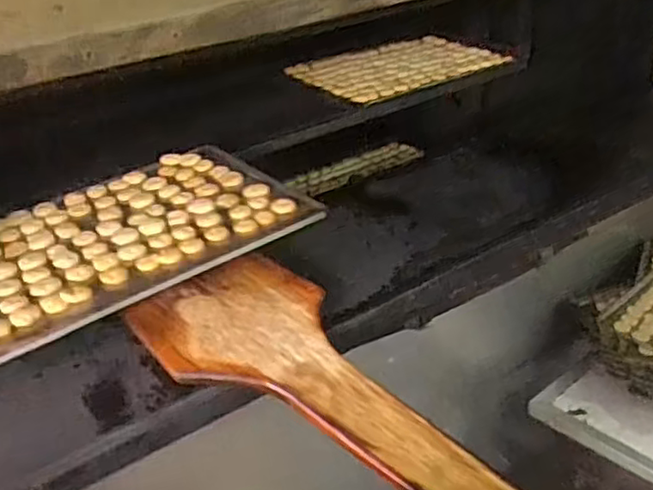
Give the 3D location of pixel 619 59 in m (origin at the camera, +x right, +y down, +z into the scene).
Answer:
(0.646, -0.408, 1.493)

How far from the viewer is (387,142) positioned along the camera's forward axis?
6.268 feet

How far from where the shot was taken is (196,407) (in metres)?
0.680

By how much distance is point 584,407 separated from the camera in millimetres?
1367

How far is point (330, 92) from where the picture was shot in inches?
57.02

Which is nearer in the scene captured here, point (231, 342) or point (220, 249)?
point (231, 342)

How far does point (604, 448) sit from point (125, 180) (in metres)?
0.993

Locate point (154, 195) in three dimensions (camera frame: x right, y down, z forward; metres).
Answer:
(-0.255, -0.073, 1.013)

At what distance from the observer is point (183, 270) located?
32.84 inches

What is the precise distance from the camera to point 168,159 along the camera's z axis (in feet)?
3.649

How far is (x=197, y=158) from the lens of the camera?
43.62 inches

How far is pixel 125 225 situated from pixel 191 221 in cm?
9.3

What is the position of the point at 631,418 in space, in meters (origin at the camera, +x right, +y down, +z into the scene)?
(0.597, 0.339, 1.325)

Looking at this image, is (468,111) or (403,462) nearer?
(403,462)

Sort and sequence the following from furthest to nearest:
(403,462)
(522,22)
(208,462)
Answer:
(522,22) → (208,462) → (403,462)

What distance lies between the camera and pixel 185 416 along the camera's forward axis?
678 mm

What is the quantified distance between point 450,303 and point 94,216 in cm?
51.3

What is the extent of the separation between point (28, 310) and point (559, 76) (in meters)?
1.284

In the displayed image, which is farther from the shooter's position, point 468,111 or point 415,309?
point 468,111

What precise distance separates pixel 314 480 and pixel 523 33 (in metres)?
1.117

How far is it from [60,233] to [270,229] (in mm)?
289

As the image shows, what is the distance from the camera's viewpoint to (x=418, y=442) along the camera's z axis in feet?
1.968

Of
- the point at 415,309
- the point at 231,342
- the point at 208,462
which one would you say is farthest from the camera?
the point at 208,462
